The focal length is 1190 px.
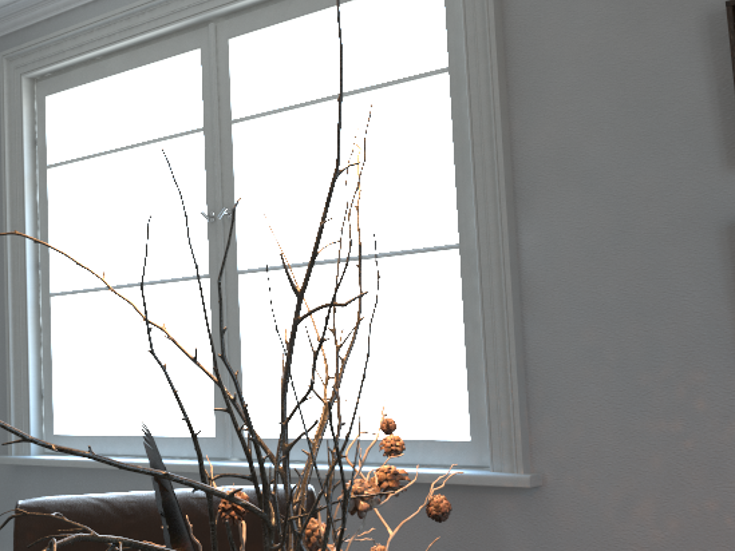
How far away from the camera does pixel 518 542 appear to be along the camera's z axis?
349 centimetres

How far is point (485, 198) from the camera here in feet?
11.7

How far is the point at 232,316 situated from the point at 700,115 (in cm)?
187

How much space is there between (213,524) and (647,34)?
2532 mm

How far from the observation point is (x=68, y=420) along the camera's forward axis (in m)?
5.16

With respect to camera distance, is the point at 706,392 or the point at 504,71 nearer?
the point at 706,392

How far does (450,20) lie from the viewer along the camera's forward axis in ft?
12.2

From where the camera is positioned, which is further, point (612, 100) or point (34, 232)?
point (34, 232)

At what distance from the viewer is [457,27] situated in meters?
3.72

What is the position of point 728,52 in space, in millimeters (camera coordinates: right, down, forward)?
(930, -577, 3132)

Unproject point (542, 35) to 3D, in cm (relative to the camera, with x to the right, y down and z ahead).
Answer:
(51, -70, 348)

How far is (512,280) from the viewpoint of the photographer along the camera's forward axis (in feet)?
11.4

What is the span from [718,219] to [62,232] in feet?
10.1

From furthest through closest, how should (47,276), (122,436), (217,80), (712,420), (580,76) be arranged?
(47,276), (122,436), (217,80), (580,76), (712,420)

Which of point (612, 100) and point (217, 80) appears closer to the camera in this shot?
point (612, 100)

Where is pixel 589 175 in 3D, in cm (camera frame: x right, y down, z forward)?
(62, -28, 338)

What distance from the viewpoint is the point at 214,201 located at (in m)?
4.39

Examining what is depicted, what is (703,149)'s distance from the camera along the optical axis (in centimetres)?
317

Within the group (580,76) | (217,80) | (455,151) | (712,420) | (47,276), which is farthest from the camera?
(47,276)

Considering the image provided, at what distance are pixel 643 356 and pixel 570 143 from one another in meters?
0.63

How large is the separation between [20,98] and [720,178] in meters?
3.18

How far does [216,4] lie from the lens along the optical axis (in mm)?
4335

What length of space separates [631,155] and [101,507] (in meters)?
1.71
